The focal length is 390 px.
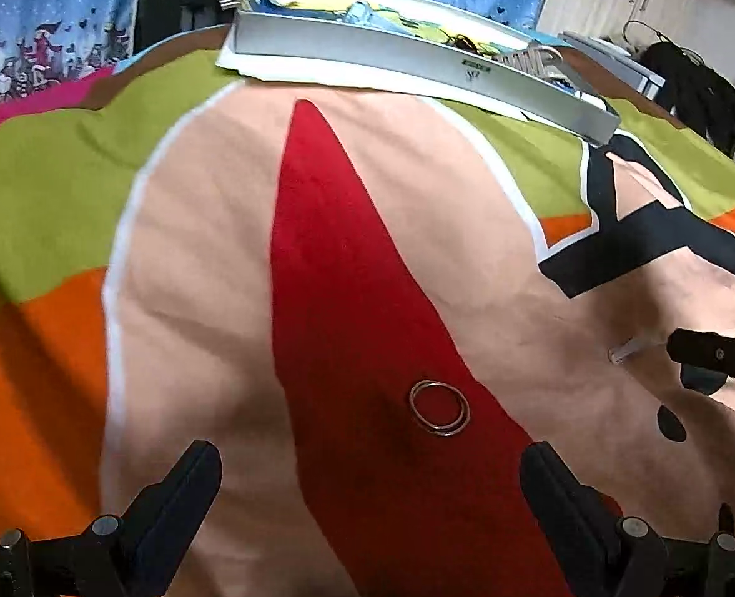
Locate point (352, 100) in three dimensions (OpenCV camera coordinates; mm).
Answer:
(-10, -135, 237)

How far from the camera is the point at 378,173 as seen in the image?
0.753ft

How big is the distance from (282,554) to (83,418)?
0.104m

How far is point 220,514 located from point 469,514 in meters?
0.100

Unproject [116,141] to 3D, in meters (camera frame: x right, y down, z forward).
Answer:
(-0.159, -0.105, 0.193)

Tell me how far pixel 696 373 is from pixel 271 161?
357 mm

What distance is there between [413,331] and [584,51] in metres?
1.174

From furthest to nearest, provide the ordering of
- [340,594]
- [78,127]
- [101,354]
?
[78,127]
[101,354]
[340,594]

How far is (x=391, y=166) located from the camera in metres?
0.234

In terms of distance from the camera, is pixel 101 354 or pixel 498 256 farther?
pixel 498 256

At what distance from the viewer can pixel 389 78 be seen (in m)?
0.251

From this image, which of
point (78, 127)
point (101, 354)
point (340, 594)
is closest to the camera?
point (340, 594)

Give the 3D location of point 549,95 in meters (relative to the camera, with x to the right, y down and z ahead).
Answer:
(0.152, -0.176, 0.266)

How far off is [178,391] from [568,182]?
0.995ft

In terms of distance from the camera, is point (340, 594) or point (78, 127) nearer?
point (340, 594)

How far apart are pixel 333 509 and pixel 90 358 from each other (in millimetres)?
130

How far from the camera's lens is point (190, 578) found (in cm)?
8.8

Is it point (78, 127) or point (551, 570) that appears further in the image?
point (78, 127)

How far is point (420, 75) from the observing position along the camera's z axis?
0.261m

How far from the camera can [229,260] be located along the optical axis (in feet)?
0.587

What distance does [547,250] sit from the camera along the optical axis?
256 mm

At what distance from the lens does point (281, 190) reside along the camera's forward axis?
0.204 meters

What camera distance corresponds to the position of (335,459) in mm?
154
